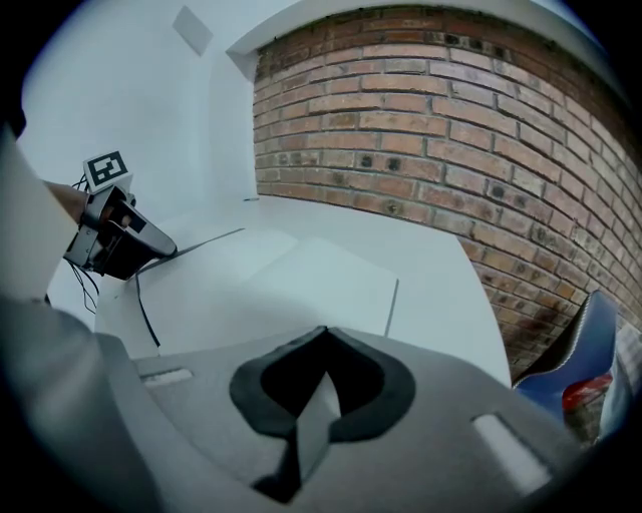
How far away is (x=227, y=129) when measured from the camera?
0.450 metres

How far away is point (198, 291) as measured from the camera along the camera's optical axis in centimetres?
14.6

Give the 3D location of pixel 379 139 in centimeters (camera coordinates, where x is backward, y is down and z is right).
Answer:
(-34.8, -30.9, 15.2)

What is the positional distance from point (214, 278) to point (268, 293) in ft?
0.268

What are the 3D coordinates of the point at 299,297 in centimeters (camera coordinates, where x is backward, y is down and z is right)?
(-15.4, 4.6, -2.6)

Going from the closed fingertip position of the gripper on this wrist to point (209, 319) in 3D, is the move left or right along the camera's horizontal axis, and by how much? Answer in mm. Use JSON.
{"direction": "left", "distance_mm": 103}

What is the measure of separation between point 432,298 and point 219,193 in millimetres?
744

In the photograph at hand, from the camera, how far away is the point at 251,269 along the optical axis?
7.46 inches

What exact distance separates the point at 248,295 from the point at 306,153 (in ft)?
1.649

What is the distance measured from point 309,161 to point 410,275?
0.478 meters

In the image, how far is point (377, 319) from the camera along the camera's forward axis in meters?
0.132

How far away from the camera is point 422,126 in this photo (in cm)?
27.8

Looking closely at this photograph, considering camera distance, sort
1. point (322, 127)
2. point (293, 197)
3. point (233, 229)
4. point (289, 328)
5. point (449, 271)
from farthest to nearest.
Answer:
point (293, 197), point (322, 127), point (233, 229), point (449, 271), point (289, 328)

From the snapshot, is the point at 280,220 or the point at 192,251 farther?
the point at 280,220

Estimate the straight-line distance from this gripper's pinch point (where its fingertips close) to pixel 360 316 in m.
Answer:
0.051

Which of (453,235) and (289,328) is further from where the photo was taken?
(453,235)

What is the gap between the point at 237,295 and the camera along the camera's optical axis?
14.9cm

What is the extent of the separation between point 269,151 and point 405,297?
0.679 meters

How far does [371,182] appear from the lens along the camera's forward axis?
0.413m

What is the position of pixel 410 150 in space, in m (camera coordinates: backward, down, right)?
(-0.323, -0.266, 0.226)

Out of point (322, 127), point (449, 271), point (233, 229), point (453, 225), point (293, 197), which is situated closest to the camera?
point (449, 271)

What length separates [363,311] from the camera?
0.461 feet

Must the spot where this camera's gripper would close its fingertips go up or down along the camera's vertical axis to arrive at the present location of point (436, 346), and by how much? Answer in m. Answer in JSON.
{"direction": "down", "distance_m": 0.032}

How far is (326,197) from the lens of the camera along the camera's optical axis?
0.509 meters

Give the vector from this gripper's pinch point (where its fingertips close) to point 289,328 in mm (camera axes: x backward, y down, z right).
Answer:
(-25, 17, -25)

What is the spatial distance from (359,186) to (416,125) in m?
0.233

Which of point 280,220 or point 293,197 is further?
point 293,197
